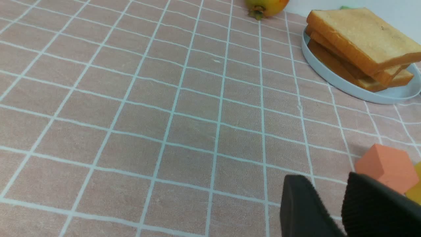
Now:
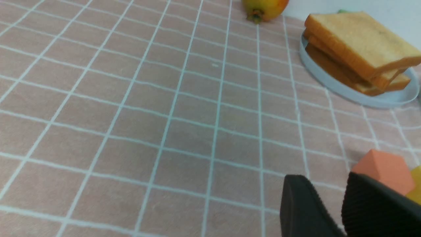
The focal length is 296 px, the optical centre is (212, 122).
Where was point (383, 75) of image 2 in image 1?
[385, 70]
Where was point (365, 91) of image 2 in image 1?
[368, 87]
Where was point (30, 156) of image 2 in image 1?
[34, 151]
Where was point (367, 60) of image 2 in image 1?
[369, 55]
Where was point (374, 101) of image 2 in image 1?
[377, 96]
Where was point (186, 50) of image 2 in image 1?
[188, 46]
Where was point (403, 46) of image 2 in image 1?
[406, 42]
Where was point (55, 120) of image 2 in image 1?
[58, 115]
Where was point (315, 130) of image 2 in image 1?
[318, 125]
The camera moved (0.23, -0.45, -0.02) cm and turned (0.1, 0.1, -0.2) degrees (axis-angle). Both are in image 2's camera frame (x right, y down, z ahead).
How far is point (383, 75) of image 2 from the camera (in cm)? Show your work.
Same point in image 1: (385, 70)
Lens distortion: small
Without the rotation = (385, 70) rotated by (-0.1, -0.1, 0.2) degrees = (384, 71)
Shift in y = 71 - 75 = -4 px, too small to triangulate
Depth: about 37.3 cm
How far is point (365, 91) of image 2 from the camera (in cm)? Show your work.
Same point in image 1: (368, 87)
Lens distortion: small
Without the rotation = (368, 87) rotated by (-0.1, -0.1, 0.2) degrees = (367, 88)
Shift in y = 88 - 91 = -3 px, too small to triangulate
Depth: about 40.2 cm
